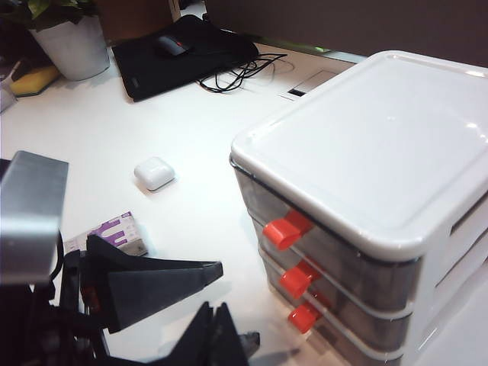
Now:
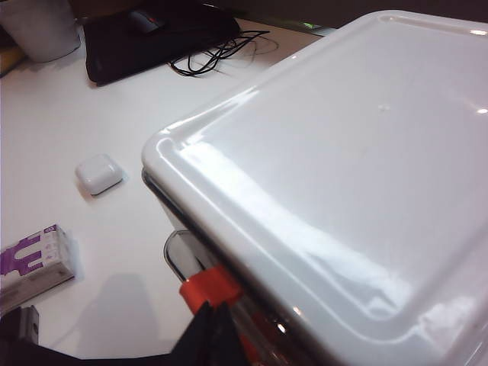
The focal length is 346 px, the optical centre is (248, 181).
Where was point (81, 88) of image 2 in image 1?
[119, 103]
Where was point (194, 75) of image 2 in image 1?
[222, 92]
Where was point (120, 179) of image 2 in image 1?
[172, 178]
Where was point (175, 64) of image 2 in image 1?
[204, 82]
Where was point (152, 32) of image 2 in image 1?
[181, 54]
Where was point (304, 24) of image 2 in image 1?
[316, 48]
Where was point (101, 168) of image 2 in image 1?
[157, 168]
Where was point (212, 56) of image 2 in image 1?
[236, 75]
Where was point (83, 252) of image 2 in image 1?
[152, 234]
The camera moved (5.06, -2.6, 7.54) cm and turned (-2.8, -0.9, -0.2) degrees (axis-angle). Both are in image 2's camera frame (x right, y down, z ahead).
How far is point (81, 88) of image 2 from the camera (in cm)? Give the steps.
Match in image 1: (119, 103)
Lens distortion: small
Without the rotation = (119, 103) rotated by (2.8, 0.9, 0.2) degrees = (124, 85)
Disparity in x = 124 - 81 = 43 px
Pixels from centre = 124 - 248 = -124 px
Depth = (focal length * move right - pixels from centre * move ahead) / disparity = (346 * 5.06 - (-124) * 7.54) / 43 = (1750.76 - (-934.96)) / 43 = 2685.72 / 43 = 62.5 cm
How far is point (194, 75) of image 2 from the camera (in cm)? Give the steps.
Match in image 1: (222, 92)
Lens distortion: small
Without the rotation = (222, 92) rotated by (2.8, 0.9, 0.2) degrees = (227, 74)
Disparity in x = 227 - 194 = 33 px
Pixels from centre = 227 - 248 = -21 px
Depth = (focal length * move right - pixels from centre * move ahead) / disparity = (346 * 5.06 - (-21) * 7.54) / 33 = (1750.76 - (-158.34)) / 33 = 1909.1 / 33 = 57.9 cm
